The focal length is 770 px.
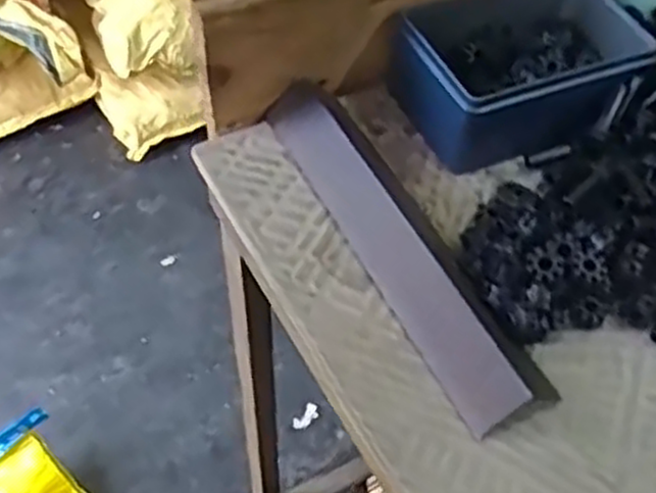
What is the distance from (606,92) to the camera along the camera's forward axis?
1.537 feet

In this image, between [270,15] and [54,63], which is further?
[54,63]

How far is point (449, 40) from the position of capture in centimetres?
50.2

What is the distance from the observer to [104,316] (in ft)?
4.523

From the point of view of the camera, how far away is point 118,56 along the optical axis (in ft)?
4.784

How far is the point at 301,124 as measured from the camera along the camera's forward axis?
1.600 feet

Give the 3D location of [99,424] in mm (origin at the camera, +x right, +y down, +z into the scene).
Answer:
(-369, 286, 1288)

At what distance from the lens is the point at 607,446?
369 millimetres

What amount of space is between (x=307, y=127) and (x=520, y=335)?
0.625 ft

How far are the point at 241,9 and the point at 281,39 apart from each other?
4.2 centimetres

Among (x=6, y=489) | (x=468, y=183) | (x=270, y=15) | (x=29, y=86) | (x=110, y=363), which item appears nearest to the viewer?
(x=270, y=15)

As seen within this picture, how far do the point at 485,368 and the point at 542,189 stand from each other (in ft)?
0.423

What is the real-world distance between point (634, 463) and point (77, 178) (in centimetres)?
144.4

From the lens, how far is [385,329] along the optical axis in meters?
0.404

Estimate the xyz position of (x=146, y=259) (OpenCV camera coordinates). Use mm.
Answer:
(-328, 23, 1420)

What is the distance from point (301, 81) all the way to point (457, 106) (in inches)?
4.25

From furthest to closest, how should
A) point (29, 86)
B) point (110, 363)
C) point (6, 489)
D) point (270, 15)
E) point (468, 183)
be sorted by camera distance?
1. point (29, 86)
2. point (110, 363)
3. point (6, 489)
4. point (468, 183)
5. point (270, 15)

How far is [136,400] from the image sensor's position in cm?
130.0

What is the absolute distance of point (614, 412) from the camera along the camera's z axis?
37.9 centimetres

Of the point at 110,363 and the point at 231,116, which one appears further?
the point at 110,363

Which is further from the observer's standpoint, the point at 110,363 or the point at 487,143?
the point at 110,363

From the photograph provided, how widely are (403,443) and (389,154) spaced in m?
0.186

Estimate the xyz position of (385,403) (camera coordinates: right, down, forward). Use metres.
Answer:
(0.028, 0.076, 0.379)
